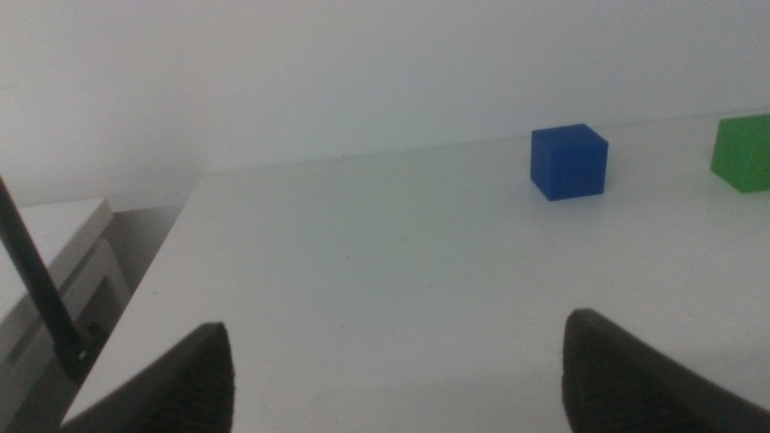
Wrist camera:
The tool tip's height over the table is 17.1 centimeters.
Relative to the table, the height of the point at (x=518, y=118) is 2.5 centimeters.
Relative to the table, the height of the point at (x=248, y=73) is 11.6 centimeters.
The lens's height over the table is 25.5 centimeters.
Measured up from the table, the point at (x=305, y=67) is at 11.5 centimeters.
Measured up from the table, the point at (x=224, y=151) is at 3.0 centimeters.
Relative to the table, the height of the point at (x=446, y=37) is 12.7 centimeters.
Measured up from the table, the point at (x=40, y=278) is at 2.0 centimeters.
